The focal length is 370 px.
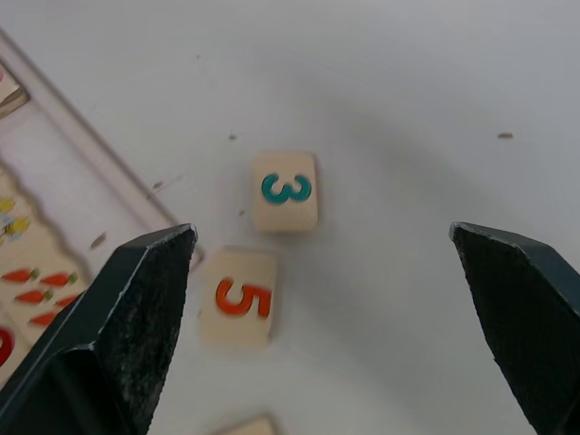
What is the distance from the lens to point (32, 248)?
0.480 feet

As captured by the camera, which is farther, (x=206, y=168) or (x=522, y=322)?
(x=206, y=168)

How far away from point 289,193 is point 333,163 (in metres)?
0.03

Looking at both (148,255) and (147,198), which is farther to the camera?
(147,198)

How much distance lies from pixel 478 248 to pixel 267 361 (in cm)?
8.7

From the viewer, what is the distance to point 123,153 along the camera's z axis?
0.548 ft

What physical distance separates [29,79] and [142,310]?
0.17 m

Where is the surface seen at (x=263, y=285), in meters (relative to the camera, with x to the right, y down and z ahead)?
(-0.010, 0.027, 0.146)

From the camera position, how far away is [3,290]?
0.14m

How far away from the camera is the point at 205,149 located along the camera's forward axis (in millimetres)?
170

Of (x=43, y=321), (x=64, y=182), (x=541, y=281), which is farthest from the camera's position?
(x=64, y=182)

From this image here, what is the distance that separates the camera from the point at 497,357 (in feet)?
0.27

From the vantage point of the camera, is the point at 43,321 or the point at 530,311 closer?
the point at 530,311

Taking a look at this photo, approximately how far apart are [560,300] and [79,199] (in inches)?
6.59

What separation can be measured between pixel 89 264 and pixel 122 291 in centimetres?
10.0

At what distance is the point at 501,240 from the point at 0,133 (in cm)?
20.1

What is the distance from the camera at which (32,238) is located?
0.485ft

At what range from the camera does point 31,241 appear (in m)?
0.15

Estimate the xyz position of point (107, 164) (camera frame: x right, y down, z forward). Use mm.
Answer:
(-82, -24, 164)

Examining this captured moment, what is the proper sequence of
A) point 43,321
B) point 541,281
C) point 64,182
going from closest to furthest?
point 541,281 < point 43,321 < point 64,182

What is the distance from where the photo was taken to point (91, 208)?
0.16m

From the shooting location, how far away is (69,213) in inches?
6.08

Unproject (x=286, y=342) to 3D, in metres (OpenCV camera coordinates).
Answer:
(-0.001, 0.048, 0.142)
